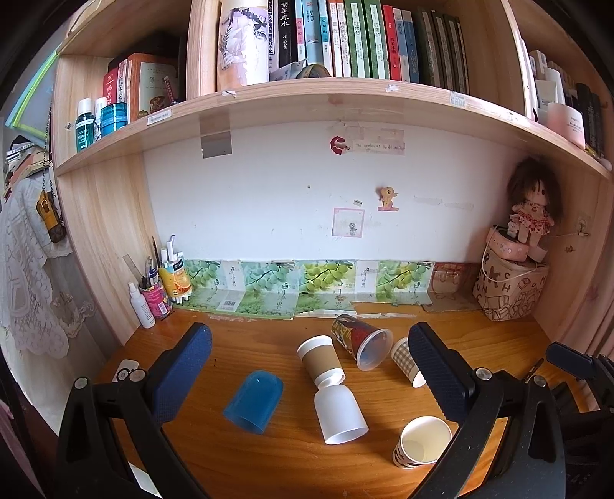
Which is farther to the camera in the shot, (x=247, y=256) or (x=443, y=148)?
(x=247, y=256)

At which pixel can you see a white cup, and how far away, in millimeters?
(338, 415), 282 millimeters

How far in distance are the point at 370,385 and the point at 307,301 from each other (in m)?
0.288

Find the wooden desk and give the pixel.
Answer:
(238,457)

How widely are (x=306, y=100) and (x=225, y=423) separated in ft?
1.579

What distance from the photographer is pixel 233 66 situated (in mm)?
190

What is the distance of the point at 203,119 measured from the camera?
10.15 inches

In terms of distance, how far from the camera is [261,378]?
0.347 m

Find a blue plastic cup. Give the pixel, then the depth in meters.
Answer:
[254, 400], 0.310 meters

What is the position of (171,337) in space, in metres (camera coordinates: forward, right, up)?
(0.494, -0.337, -0.202)

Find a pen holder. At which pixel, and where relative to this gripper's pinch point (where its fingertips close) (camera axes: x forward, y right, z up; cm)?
[155, 296], offset (39.6, -40.0, -7.0)

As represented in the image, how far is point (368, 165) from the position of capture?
0.483 m

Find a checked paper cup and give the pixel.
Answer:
(407, 362)

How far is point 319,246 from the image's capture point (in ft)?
1.916

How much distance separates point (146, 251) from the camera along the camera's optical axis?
557mm

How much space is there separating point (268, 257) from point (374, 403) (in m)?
0.430

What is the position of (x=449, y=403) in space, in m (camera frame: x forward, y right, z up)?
(0.062, 0.052, -0.054)

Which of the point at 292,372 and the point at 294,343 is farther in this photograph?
the point at 294,343

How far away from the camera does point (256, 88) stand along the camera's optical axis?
182 millimetres

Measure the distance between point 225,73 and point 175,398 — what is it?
29.3 centimetres

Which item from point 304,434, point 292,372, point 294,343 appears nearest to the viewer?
point 304,434

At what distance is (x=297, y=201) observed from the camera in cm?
53.9

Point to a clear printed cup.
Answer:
(363, 342)
